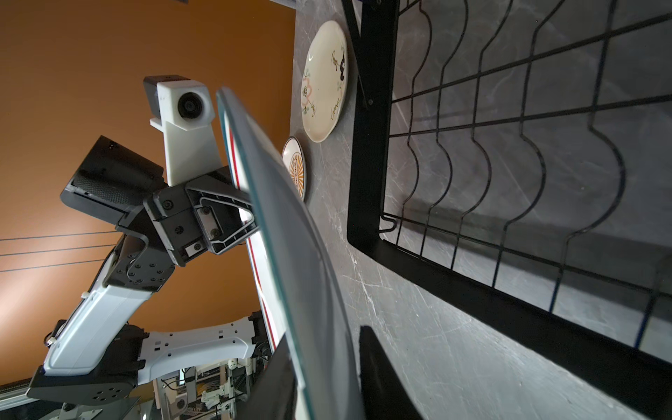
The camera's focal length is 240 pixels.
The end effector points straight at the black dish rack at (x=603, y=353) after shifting 147mm to the right and 35mm down.
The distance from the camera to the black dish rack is 127mm.
